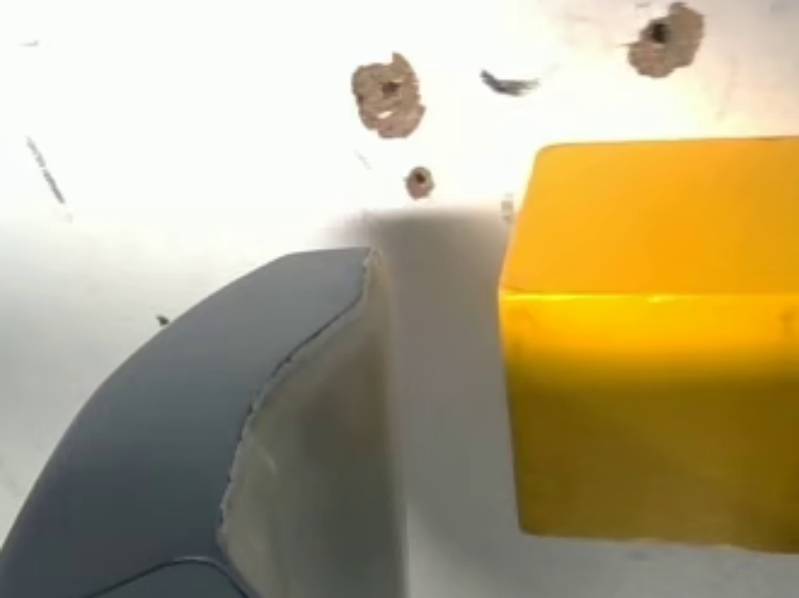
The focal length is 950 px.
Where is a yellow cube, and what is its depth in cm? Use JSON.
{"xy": [683, 335], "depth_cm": 9.9}
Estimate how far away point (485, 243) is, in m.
0.15
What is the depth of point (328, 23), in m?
0.14
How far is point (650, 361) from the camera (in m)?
0.10
